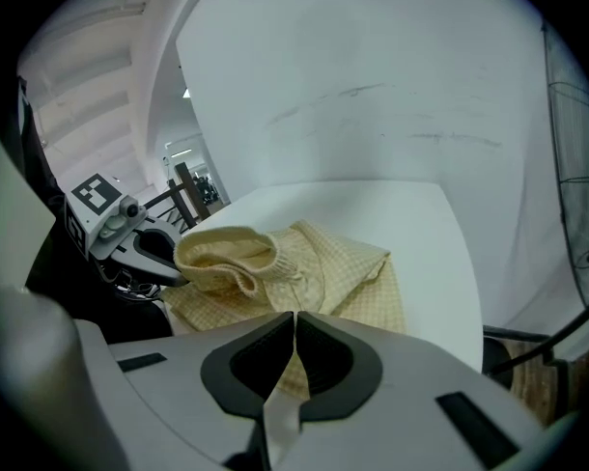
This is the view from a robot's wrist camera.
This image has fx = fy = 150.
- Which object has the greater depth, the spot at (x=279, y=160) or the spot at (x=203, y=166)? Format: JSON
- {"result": "spot at (x=203, y=166)"}
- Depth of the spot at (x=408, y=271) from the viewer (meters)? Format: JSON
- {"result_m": 0.16}
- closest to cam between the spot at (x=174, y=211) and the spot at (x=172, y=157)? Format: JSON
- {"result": "spot at (x=174, y=211)"}
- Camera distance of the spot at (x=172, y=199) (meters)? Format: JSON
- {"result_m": 2.22}
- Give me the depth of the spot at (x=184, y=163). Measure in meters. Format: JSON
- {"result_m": 1.61}
